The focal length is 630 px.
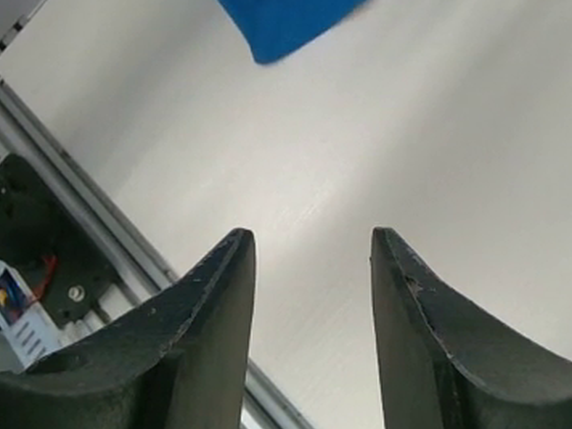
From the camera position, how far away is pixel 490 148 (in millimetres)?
463

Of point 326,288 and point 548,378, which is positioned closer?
point 548,378

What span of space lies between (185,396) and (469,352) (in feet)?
0.113

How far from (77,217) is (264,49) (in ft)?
0.768

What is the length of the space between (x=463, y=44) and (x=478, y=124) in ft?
0.235

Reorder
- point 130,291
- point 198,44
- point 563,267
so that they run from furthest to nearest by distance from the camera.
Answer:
point 198,44, point 130,291, point 563,267

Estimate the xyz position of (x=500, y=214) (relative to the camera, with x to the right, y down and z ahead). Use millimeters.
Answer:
(156, 0, 448)

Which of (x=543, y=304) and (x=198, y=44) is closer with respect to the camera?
(x=543, y=304)

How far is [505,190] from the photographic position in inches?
17.76

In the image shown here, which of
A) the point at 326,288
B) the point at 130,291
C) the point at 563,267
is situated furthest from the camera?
the point at 130,291

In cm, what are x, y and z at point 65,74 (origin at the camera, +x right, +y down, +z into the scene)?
(-23.4, -14.9, 67.2)

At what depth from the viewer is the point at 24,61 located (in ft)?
2.317

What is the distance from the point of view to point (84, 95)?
2.143ft

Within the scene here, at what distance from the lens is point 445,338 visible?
0.084m

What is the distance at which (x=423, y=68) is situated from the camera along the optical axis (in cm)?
50.1

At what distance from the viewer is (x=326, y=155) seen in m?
0.519

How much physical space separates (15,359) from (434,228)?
398 millimetres

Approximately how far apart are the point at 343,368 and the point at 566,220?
0.192 m

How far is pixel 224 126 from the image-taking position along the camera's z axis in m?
0.569

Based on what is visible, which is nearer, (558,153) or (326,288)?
(558,153)

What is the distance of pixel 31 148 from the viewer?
65.5 cm

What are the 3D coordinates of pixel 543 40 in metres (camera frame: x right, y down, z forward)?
(0.200, -0.134, 0.464)

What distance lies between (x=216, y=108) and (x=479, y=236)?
26.6cm
